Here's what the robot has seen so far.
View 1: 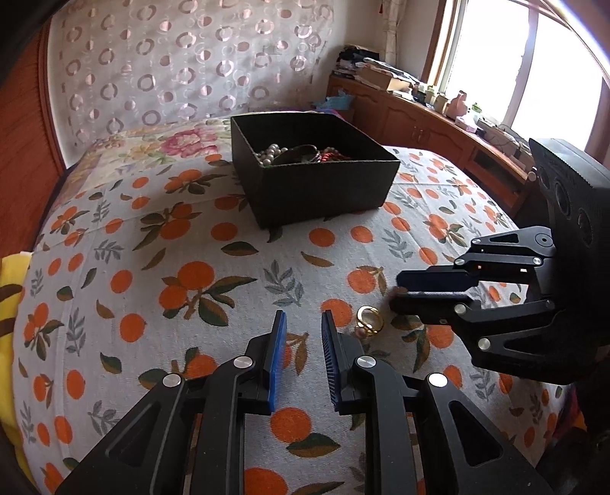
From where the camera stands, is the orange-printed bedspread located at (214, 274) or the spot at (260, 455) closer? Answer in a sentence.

When the orange-printed bedspread located at (214, 274) and the spot at (260, 455) are compared by distance to the camera, the closer is the spot at (260, 455).

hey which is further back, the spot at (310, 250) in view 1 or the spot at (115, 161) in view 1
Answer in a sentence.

Between the spot at (115, 161) in view 1 and the spot at (310, 250) in view 1, the one that lies farther from the camera is the spot at (115, 161) in view 1.

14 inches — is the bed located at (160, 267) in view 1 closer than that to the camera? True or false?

True.

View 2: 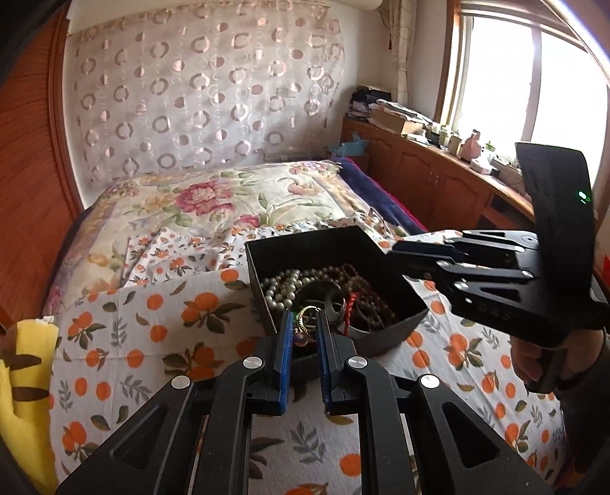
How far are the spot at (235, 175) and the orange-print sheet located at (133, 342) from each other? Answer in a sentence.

The distance separating the spot at (235, 175) and the orange-print sheet located at (133, 342) is roughly 42.3 inches.

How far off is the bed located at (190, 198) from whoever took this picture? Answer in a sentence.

The range from the camera to the bed located at (190, 198) is 36.3 inches.

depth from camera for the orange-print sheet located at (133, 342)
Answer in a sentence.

The distance from the camera to the orange-print sheet located at (133, 342) comes out to 7.0 inches.

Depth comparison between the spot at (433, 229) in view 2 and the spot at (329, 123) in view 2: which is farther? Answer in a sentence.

Comparing how far the spot at (433, 229) in view 2 and the spot at (329, 123) in view 2 are from the camera, the farther is the spot at (329, 123) in view 2.

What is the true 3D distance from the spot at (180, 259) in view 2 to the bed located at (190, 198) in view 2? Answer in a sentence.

Going straight from the spot at (180, 259) in view 2 to the bed located at (190, 198) in view 2 covers 17.0 inches.

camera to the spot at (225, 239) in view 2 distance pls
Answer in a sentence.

The estimated depth of the spot at (225, 239) in view 2 from the camera is 27.0 inches.

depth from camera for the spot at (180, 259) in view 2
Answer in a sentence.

The distance between the lens and the spot at (180, 259) in view 2 is 24.1 inches.

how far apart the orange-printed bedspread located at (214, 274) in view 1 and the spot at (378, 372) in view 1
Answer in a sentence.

As the crow flies, the orange-printed bedspread located at (214, 274) in view 1 to the spot at (378, 372) in view 1 is 4.9 inches.

